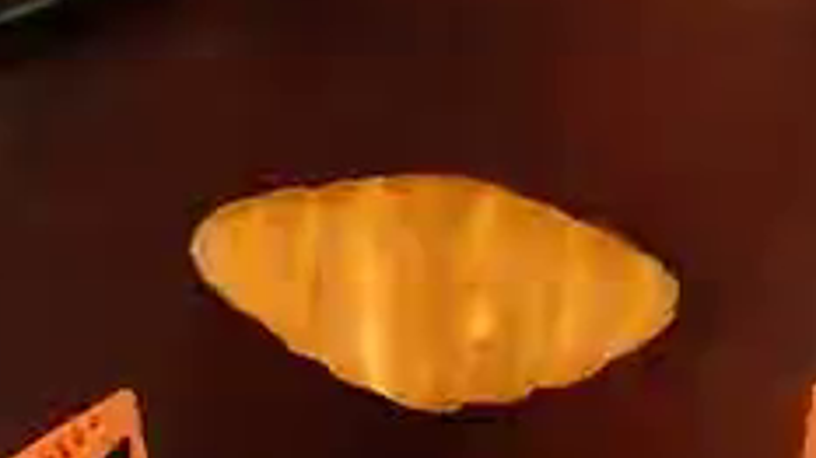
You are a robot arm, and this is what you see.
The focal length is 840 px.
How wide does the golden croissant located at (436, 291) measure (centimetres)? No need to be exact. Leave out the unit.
7
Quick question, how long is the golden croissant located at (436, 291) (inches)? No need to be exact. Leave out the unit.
5
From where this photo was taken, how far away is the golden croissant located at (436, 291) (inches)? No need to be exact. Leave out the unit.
9
